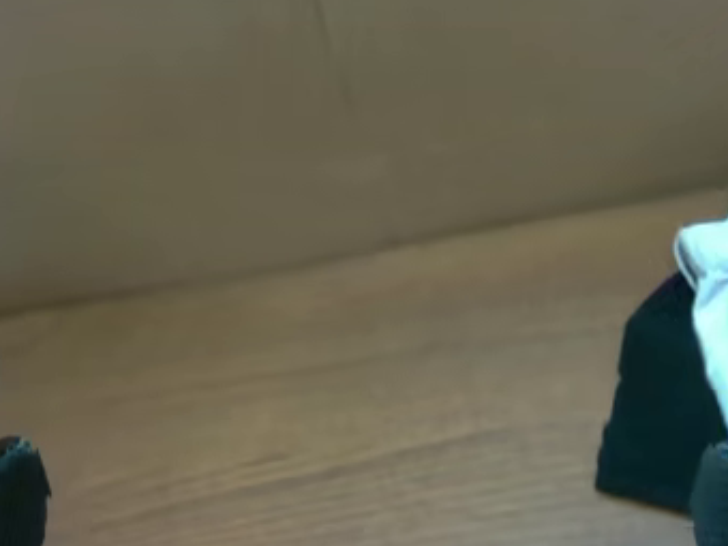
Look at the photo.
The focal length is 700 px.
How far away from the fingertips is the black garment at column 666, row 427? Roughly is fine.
16 inches.
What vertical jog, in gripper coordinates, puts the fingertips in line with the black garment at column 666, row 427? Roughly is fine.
Down: 9 inches.
